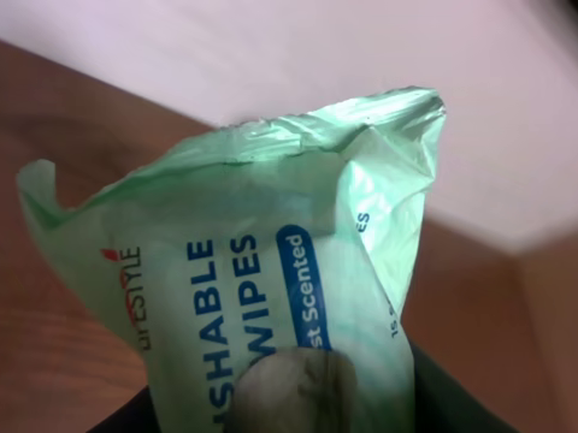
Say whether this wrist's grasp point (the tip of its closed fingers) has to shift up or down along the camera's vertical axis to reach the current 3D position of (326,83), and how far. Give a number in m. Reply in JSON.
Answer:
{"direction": "up", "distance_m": 0.202}

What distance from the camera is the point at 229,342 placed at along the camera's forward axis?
0.208ft

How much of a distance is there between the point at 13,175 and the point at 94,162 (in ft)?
0.248

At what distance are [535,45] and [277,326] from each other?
535 mm

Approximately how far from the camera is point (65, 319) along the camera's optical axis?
1.179 ft

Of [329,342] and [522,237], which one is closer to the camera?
[329,342]

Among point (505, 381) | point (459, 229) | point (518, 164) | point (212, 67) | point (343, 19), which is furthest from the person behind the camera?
point (459, 229)

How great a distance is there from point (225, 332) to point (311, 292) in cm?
1.6

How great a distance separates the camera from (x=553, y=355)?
0.886 meters

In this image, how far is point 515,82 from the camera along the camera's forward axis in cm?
50.1

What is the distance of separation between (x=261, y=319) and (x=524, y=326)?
104.7 centimetres

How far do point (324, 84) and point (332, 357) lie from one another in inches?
18.55

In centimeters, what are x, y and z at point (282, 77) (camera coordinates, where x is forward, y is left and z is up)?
(48.2, 0.8, 17.1)

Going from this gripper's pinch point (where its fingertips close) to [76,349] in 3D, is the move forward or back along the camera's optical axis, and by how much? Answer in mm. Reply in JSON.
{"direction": "forward", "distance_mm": 260}

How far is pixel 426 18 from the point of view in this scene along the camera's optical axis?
417 mm

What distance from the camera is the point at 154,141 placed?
489 mm

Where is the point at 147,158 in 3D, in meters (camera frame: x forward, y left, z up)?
(0.474, 0.170, 0.070)

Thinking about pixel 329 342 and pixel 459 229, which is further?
pixel 459 229

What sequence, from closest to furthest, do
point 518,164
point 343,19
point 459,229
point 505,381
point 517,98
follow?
point 343,19 → point 517,98 → point 518,164 → point 505,381 → point 459,229

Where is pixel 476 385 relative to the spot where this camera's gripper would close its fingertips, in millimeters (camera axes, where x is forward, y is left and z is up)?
(602, -339, -274)

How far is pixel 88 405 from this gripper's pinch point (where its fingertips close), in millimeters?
333

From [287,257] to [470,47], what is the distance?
0.484 meters

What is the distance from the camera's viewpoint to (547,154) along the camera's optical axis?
0.642 m

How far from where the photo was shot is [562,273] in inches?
35.65

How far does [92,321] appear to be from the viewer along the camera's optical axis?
1.225ft

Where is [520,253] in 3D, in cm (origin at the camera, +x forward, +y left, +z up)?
(99.1, -60.1, -9.5)

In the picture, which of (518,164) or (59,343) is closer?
(59,343)
